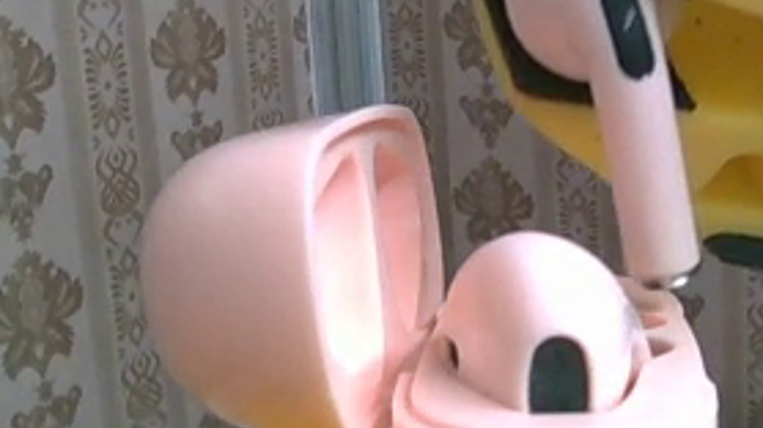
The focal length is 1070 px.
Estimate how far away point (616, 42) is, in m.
0.082
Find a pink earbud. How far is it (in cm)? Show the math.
Position in the image: (539, 327)
Endpoints: (505, 405), (583, 250)
Apparent span = √((583 − 505)² + (405 − 250)²) = 174 px
Actual span ≈ 1.1 cm
Depth = focal length × actual span / apparent span = 1070 × 1.1 / 174 = 6.8 cm
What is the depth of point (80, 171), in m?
0.634
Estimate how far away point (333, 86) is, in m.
0.826
